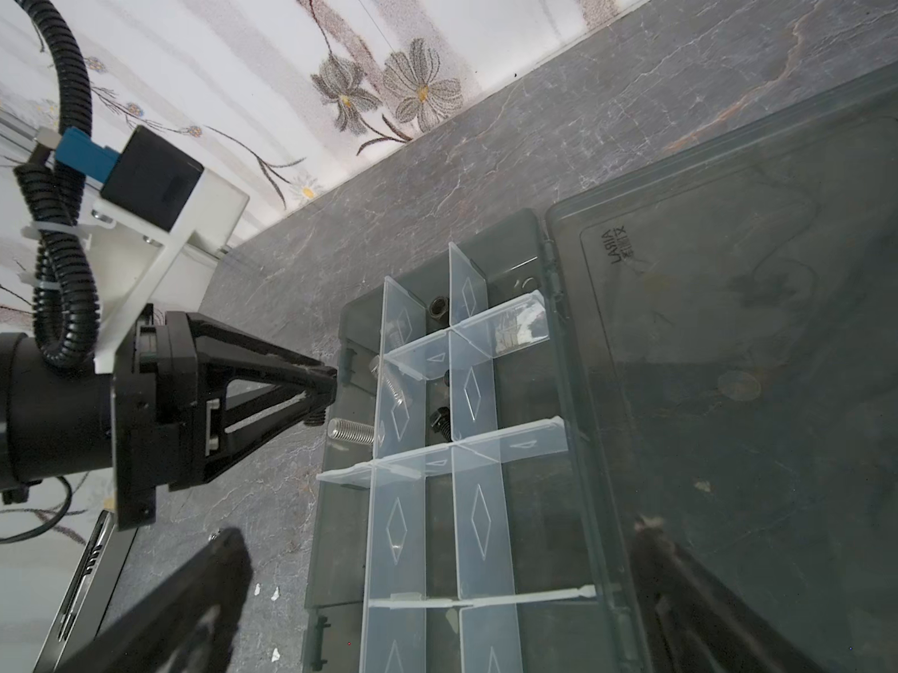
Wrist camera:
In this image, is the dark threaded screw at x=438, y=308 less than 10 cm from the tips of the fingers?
No
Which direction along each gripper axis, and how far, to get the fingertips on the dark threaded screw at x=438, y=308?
Right: 0.2 cm, down: 4.8 cm, forward: 25.7 cm
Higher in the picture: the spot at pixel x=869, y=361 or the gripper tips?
The spot at pixel x=869, y=361
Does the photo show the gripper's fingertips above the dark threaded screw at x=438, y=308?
No
